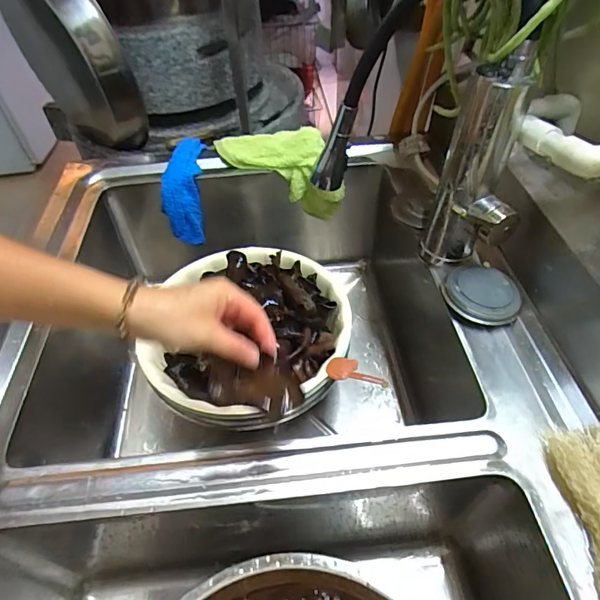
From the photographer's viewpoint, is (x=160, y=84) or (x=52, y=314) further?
(x=160, y=84)

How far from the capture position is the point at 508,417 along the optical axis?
16.05 inches

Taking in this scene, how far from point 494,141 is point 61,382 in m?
0.678

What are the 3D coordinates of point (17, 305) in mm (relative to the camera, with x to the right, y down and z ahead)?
(-218, 4, 336)

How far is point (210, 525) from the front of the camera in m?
0.414

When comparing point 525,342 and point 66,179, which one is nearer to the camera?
point 525,342

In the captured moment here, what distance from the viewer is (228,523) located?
1.360 feet

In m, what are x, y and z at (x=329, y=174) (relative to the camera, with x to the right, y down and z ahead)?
(0.045, -0.195, 0.682)

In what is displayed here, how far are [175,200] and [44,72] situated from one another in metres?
0.673

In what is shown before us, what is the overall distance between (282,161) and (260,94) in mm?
522

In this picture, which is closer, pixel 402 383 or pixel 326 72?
pixel 402 383

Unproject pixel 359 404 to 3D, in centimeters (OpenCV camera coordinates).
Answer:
(9.2, 16.1, 68.2)

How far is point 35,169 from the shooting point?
2224 mm

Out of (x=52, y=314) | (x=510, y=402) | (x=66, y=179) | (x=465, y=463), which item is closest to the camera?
(x=52, y=314)

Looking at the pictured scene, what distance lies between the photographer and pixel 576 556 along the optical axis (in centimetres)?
33.4

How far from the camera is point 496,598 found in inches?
19.97

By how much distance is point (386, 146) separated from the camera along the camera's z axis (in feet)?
2.439

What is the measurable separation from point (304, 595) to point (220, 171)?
0.593m

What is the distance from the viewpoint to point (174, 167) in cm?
70.6

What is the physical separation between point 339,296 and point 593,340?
0.308 metres

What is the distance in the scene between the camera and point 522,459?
38.2 centimetres

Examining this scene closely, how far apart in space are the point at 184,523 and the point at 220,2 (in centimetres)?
109.8

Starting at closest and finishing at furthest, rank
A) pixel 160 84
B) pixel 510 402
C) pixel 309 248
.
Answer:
pixel 510 402
pixel 309 248
pixel 160 84
